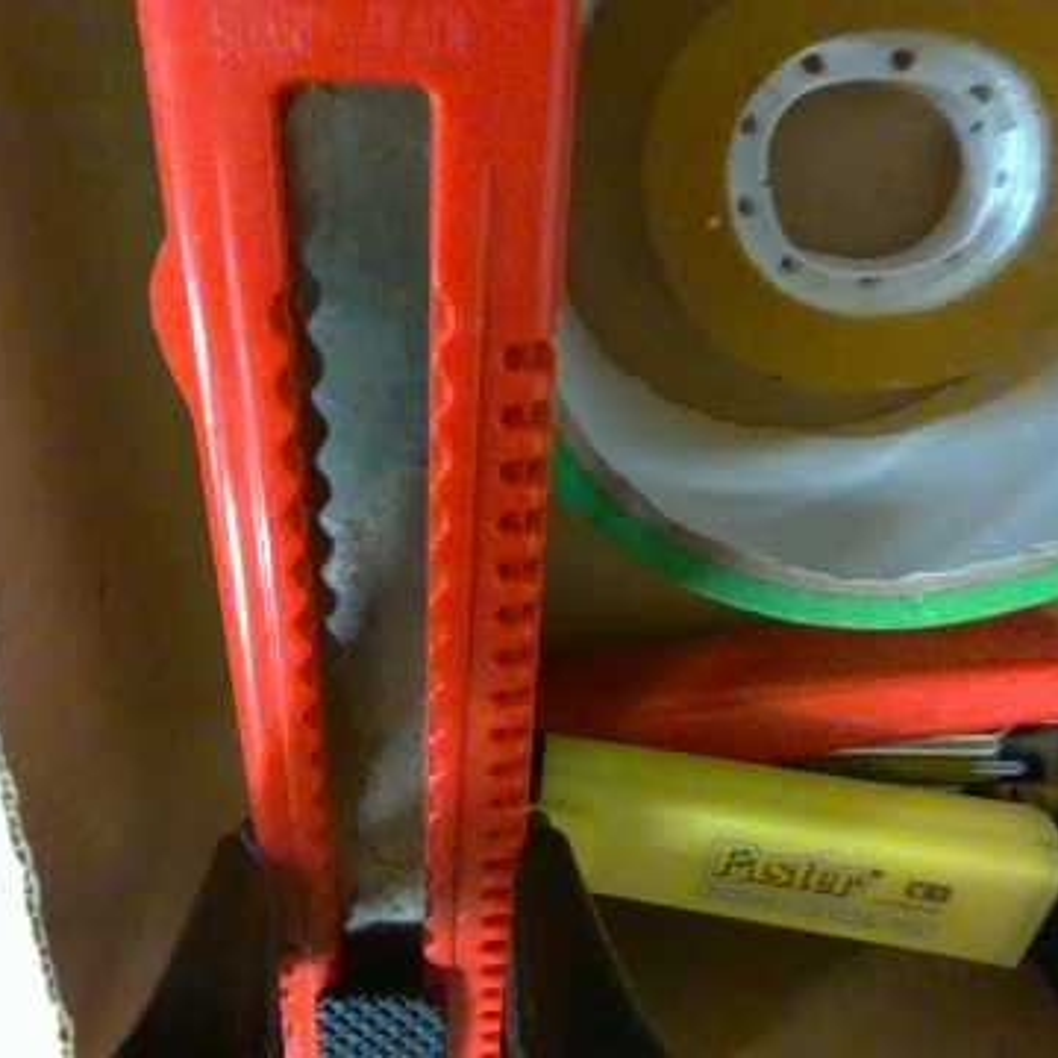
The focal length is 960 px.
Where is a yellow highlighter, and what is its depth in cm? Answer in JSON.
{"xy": [803, 856], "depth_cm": 14.6}
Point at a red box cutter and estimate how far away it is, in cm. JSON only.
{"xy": [362, 442], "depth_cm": 6.9}
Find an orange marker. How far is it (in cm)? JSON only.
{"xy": [818, 692], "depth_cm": 15.1}
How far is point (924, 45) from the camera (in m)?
0.123
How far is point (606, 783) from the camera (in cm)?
14.8
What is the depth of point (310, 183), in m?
0.060
